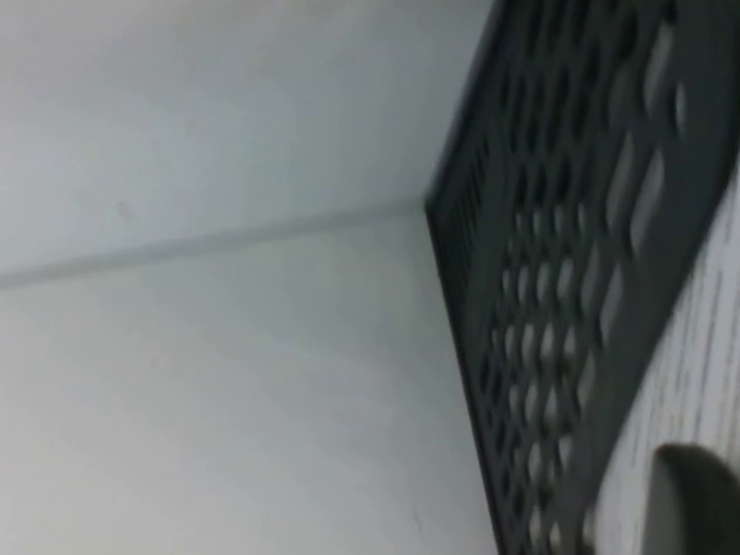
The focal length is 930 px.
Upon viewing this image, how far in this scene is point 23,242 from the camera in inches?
14.67

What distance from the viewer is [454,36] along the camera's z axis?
0.31 metres

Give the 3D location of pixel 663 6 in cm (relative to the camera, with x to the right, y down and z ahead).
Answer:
(6.0, -5.5, 18.8)

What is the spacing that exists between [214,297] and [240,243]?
0.03 m

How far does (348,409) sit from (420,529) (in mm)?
59

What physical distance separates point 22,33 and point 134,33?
29 mm

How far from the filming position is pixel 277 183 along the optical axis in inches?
14.92

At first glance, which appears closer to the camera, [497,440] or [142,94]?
[142,94]

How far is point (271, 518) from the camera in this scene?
0.39 m

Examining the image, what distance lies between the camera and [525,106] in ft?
0.95

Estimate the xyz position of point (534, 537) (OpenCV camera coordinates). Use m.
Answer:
(0.060, 0.094, 0.336)

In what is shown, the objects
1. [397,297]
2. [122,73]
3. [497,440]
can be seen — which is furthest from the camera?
[397,297]

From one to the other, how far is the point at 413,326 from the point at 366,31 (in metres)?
0.16

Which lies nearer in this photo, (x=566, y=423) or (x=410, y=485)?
(x=566, y=423)

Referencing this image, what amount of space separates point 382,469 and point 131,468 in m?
0.10

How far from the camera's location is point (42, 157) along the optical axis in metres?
0.31

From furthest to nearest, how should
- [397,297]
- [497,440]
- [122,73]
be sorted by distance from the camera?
[397,297]
[497,440]
[122,73]

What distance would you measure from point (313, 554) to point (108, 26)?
22.8 cm

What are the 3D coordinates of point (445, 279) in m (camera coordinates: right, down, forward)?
(0.034, 0.001, 0.422)

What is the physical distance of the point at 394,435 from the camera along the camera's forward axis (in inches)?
15.88

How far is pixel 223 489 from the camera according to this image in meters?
0.39

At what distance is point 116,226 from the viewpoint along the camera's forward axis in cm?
38.0
